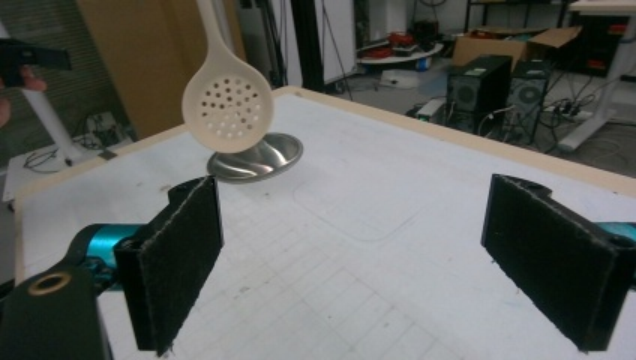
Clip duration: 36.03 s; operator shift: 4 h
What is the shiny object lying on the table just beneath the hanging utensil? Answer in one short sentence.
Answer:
It is a shallow, silver-coloured metal dish.
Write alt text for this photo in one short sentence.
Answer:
A beige slotted spoon is held upright over a metal dish on a white table, seen between two black gripper fingers.
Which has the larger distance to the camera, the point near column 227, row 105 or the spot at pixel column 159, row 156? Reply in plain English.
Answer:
The spot at pixel column 159, row 156 is farther.
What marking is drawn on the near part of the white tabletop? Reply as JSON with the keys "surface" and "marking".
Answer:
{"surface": "white tabletop", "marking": "faint grid lines"}
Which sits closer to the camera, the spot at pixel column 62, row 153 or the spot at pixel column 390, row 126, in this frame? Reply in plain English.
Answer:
The spot at pixel column 390, row 126 is the nearer one.
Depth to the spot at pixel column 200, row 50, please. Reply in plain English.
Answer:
That's 70.4 inches.
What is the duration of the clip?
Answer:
36.03 s
